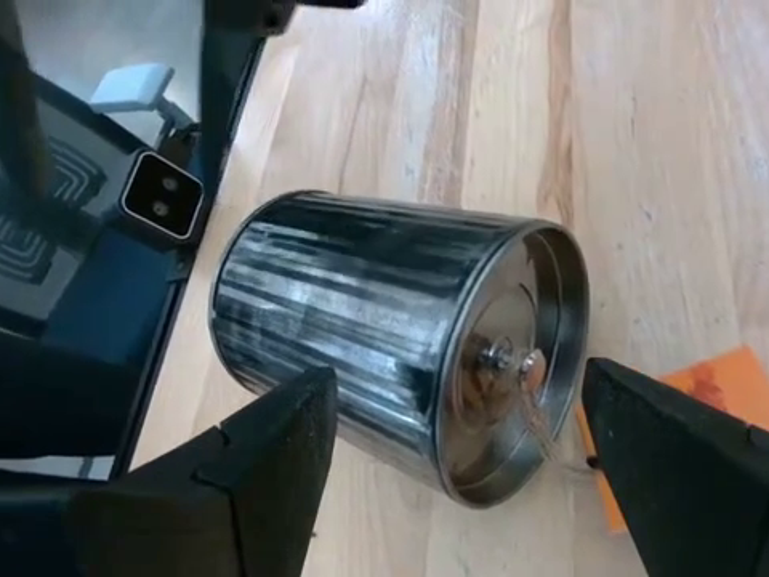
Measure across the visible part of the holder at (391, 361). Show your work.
Actual span ~ 6.5 cm
Opposite edges: (343, 435), (462, 209)
Span in the image = sqrt((462 - 343)**2 + (435 - 209)**2) = 255 px
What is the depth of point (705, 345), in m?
0.150
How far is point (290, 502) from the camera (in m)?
0.076
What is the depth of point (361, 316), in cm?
12.2
